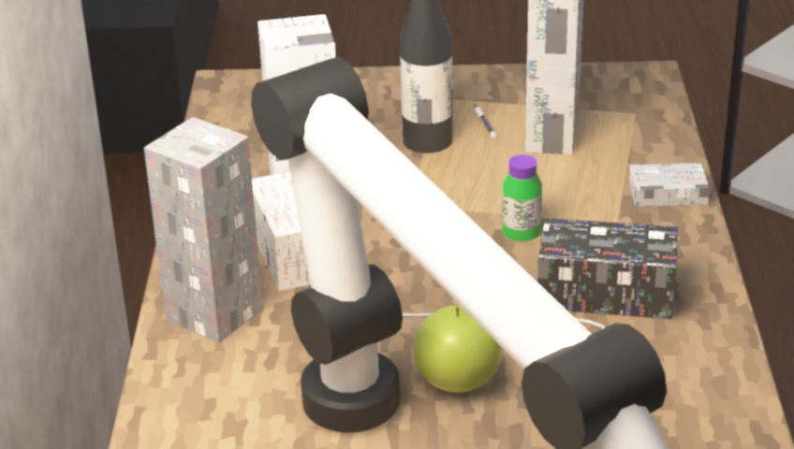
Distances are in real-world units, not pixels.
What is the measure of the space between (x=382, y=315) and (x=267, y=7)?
252.5cm

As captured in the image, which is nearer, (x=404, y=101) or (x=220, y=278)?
(x=220, y=278)

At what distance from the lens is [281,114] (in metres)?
1.347

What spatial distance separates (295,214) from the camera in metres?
1.668

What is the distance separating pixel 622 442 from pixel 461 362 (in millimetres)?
380

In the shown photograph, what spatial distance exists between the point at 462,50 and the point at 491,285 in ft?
8.236

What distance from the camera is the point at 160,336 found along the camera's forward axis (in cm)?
161.3

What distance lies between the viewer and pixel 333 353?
1.425 metres

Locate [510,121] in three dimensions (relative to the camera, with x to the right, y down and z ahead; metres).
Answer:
(0.138, -0.125, 1.958)

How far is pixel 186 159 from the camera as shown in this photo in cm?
150.2

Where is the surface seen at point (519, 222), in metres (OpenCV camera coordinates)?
(0.131, -0.002, 1.726)

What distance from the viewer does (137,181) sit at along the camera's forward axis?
10.560 ft

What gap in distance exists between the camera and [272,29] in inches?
67.06

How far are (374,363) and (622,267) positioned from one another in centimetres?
28.2

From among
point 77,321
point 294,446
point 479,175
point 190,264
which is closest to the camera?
point 294,446

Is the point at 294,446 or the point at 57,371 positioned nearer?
the point at 294,446

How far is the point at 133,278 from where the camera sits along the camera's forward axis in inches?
115.64
